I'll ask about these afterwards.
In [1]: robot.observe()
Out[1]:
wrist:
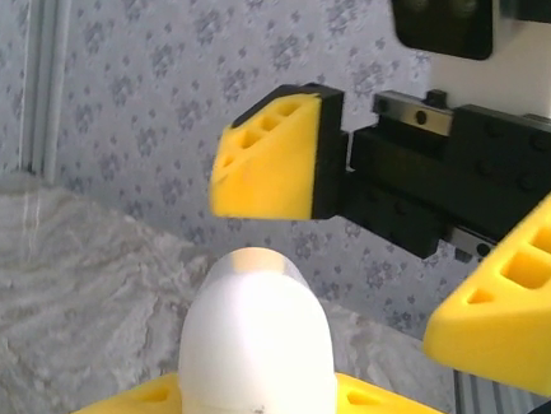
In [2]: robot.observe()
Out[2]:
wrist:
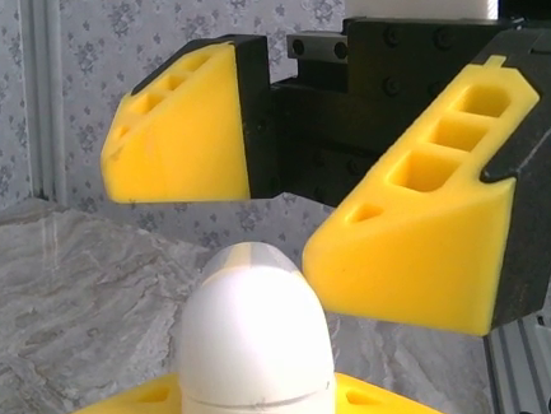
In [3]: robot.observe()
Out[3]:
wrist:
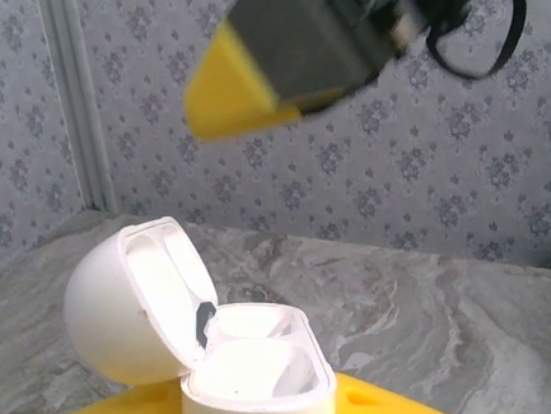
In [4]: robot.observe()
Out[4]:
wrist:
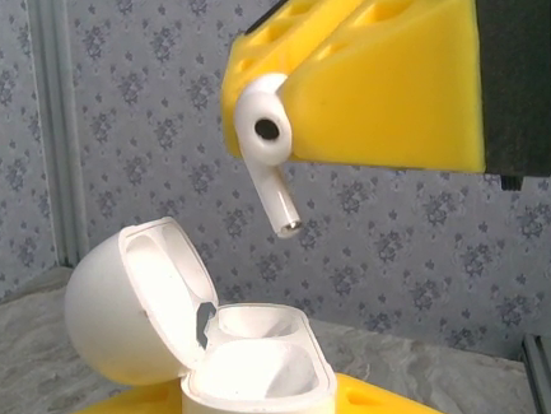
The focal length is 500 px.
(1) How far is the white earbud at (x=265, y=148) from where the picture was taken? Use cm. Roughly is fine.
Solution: 8 cm
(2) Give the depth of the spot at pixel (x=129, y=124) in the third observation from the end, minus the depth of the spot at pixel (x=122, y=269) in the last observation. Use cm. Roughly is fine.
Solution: 9 cm
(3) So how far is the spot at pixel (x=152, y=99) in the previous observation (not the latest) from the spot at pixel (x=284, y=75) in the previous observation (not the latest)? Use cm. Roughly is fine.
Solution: 67 cm
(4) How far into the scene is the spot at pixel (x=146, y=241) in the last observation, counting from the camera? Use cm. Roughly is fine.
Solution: 8 cm
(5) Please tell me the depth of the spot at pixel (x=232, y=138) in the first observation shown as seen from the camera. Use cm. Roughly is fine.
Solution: 20 cm
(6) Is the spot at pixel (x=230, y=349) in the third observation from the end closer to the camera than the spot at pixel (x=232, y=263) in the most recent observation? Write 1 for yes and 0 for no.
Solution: 1
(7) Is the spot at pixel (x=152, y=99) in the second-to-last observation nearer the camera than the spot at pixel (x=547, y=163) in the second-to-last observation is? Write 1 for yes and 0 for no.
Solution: 0
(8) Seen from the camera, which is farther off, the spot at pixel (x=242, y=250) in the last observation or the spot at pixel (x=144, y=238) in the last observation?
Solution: The spot at pixel (x=242, y=250) in the last observation
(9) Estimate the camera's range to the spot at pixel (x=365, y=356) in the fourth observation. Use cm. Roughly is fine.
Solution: 64 cm
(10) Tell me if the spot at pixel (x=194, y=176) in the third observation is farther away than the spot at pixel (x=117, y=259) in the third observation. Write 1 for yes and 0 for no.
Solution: 1
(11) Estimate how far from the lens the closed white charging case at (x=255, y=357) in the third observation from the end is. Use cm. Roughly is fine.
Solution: 6 cm
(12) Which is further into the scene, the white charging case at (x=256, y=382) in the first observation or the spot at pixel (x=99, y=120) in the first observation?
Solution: The spot at pixel (x=99, y=120) in the first observation
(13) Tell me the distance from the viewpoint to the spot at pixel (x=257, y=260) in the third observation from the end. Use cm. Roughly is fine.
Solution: 7 cm
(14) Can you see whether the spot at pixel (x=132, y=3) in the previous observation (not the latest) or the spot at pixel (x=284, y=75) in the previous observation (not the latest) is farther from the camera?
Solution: The spot at pixel (x=132, y=3) in the previous observation (not the latest)
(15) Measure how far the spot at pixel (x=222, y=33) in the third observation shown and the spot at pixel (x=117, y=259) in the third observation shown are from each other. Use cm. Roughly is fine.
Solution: 12 cm
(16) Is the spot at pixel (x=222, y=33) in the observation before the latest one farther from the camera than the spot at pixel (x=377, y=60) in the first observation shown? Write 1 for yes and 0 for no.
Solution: 0
